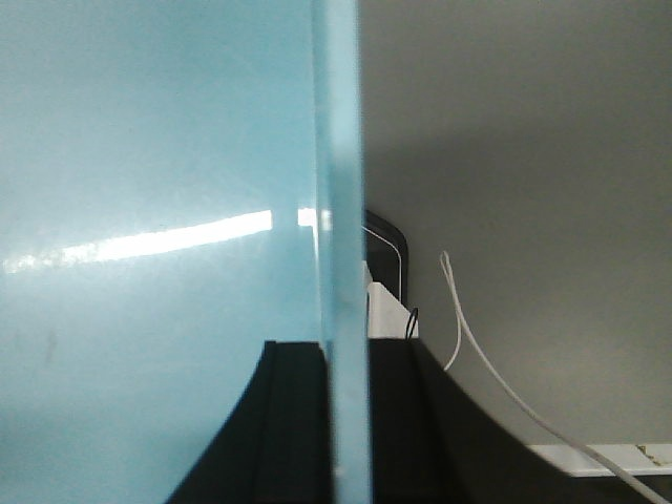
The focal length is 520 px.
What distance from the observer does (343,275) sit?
0.324 feet

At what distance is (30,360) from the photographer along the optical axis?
6.98 inches

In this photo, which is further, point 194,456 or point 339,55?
point 194,456

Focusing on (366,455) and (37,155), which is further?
(37,155)

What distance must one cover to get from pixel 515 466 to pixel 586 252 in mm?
1061

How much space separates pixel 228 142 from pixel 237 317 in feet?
0.196

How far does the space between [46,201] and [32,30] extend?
0.189ft

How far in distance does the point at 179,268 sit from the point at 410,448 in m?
0.114

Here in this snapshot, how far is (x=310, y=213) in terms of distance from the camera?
0.184m

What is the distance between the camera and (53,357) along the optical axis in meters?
0.177

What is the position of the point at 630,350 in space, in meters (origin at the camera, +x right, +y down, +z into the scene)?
(0.586, 0.231, 1.041)

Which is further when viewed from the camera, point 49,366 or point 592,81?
point 592,81

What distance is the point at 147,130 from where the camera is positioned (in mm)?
169

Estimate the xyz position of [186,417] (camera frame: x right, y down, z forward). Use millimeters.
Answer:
(-53, 65, 184)

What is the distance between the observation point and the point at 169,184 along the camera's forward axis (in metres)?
0.170

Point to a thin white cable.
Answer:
(473, 336)

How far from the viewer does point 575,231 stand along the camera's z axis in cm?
102.0

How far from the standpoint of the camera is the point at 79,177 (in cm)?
17.1
